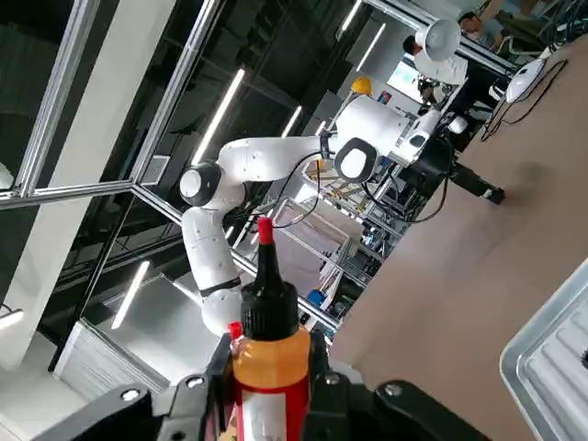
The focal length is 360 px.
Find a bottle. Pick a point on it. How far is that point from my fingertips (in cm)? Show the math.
Where the fingertips would meet: at (275, 346), depth: about 15.6 cm
Bottle: at (270, 360), depth: about 12.2 cm
Ahead = object depth - fingertip depth = 12.2 - 15.6 = -3.4 cm
Right of the fingertips: about 0.0 cm
Down from the fingertips: about -0.7 cm
Total distance = sqrt(ahead^2 + right^2 + down^2) = sqrt((-3.4)^2 + 0.0^2 + (-0.7)^2) = 3.5 cm
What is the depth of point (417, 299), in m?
0.782
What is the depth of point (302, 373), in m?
0.125
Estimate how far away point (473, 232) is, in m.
0.713
